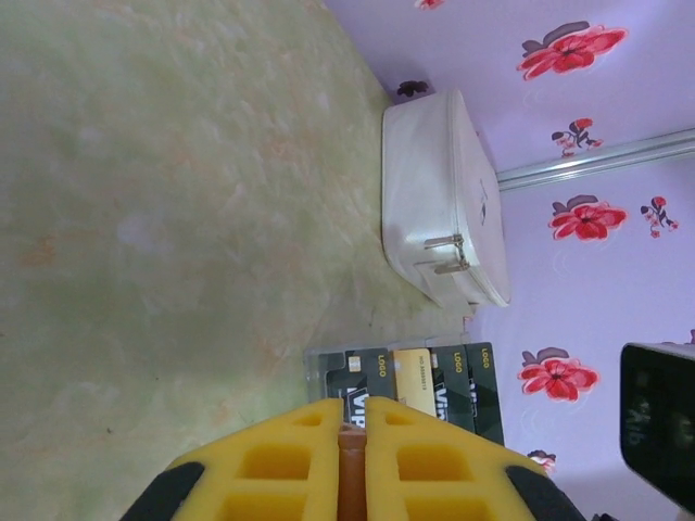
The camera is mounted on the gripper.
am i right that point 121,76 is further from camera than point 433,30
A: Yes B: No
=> B
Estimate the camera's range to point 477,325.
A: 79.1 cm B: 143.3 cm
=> A
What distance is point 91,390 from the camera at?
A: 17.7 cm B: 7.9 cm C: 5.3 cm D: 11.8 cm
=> A
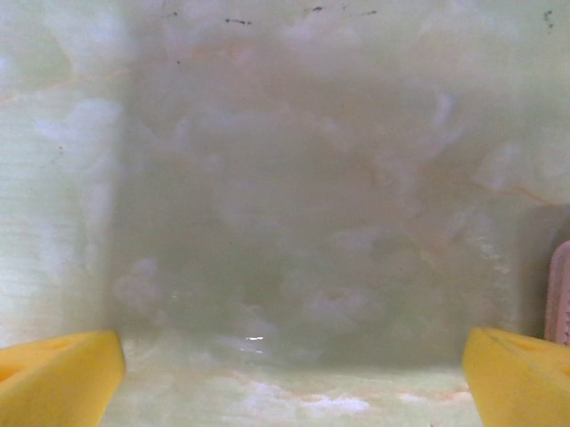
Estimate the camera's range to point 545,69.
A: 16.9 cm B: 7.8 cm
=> B
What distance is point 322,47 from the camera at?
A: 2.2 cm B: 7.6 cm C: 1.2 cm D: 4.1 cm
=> B
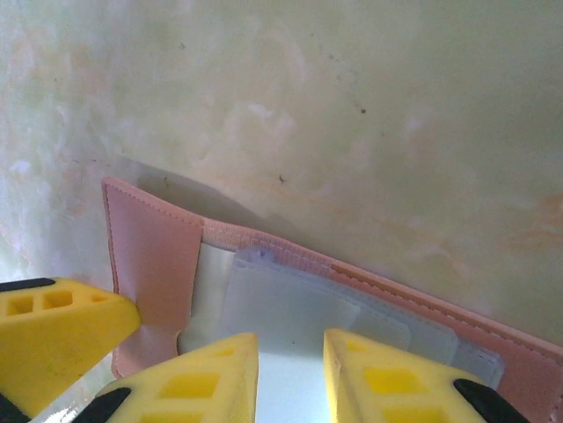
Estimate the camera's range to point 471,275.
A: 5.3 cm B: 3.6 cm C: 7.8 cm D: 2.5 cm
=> C
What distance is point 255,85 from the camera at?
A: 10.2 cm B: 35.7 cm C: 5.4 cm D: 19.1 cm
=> A
